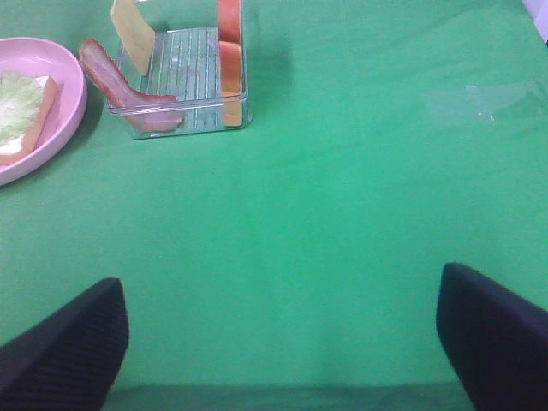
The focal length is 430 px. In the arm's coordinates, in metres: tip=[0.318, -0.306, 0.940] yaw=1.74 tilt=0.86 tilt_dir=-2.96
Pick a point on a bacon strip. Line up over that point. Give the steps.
Bacon strip: at (104, 72)
Spot straight below the gripper: (270, 373)
Error right in the picture ≈ -0.150 m
Error up in the picture ≈ 0.250 m
Picture right, in the arm's axes = (cos(yaw), sin(yaw)) = (cos(1.74), sin(1.74)) = (-0.168, 0.986)
Picture up, in the arm's axes = (-sin(yaw), cos(yaw)) = (-0.986, -0.168)
Move = error right × picture right + error up × picture up = -0.150 × (-0.168, 0.986) + 0.250 × (-0.986, -0.168) = (-0.221, -0.190) m
New position = tip + move = (0.318, -0.306) + (-0.221, -0.190) = (0.097, -0.496) m
Distance to move = √((-0.221)² + (-0.190)²) = 0.291 m
Lined up before the move (within 0.02 m)? 0.291 ≥ 0.02, so no
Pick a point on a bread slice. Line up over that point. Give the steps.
Bread slice: at (15, 147)
Spot straight below the gripper: (270, 373)
Error right in the picture ≈ -0.240 m
Error up in the picture ≈ 0.200 m
Picture right, in the arm's axes = (cos(yaw), sin(yaw)) = (cos(1.74), sin(1.74)) = (-0.168, 0.986)
Picture up, in the arm's axes = (-sin(yaw), cos(yaw)) = (-0.986, -0.168)
Move = error right × picture right + error up × picture up = -0.240 × (-0.168, 0.986) + 0.200 × (-0.986, -0.168) = (-0.157, -0.270) m
New position = tip + move = (0.318, -0.306) + (-0.157, -0.270) = (0.161, -0.576) m
Distance to move = √((-0.157)² + (-0.270)²) = 0.312 m
Lined up before the move (within 0.02 m)? 0.312 ≥ 0.02, so no
